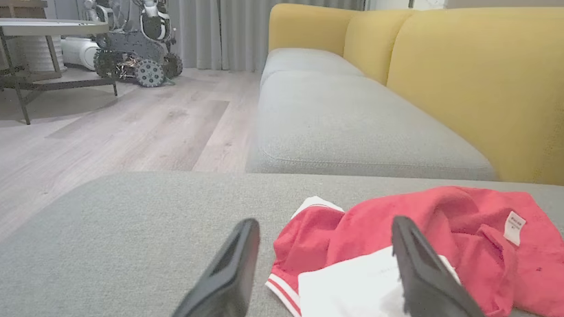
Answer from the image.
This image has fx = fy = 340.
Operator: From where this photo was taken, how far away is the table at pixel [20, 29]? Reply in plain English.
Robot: 5.6 feet or so.
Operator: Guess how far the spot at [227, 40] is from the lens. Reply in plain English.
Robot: Depth: 12.0 feet.
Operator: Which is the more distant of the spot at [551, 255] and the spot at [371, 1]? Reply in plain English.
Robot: The spot at [371, 1] is further.
